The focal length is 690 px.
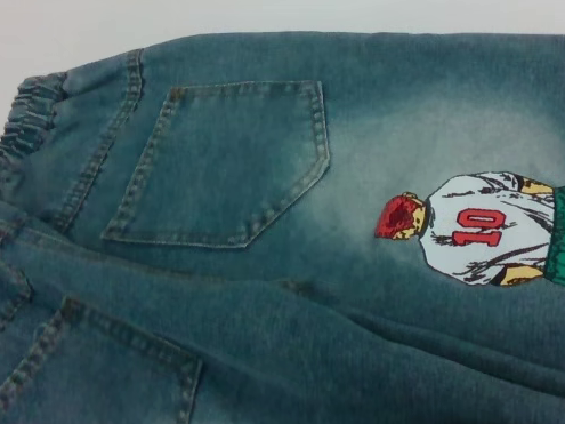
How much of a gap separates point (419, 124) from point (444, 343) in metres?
0.137

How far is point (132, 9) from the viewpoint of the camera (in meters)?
0.565

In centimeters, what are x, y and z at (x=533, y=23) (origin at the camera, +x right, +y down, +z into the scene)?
(13.8, -10.3, 37.4)

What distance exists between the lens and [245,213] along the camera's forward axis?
0.379m

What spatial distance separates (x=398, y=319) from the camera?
30.4 centimetres

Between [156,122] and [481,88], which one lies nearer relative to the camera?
[481,88]

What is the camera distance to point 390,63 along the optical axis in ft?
1.280

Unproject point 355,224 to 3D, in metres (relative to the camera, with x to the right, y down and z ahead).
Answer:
(0.037, 0.006, 0.345)

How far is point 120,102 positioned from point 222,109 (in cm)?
8.5

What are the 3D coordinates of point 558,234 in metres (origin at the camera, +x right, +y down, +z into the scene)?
(0.119, 0.010, 0.296)

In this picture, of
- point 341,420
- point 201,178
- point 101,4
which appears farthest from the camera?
point 101,4

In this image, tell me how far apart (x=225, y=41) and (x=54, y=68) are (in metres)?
0.179

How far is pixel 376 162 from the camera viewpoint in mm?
360

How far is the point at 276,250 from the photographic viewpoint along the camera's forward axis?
0.357 metres

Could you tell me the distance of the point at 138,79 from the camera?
1.560 feet

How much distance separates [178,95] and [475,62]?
0.191 m

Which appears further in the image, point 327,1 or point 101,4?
point 101,4

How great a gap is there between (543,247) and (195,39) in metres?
0.279

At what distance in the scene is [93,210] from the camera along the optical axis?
430 mm

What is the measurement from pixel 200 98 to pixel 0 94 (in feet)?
0.733

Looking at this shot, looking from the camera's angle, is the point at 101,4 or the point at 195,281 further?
the point at 101,4

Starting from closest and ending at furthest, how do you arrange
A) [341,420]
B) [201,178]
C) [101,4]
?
[341,420]
[201,178]
[101,4]

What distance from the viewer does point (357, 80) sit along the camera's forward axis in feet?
1.296
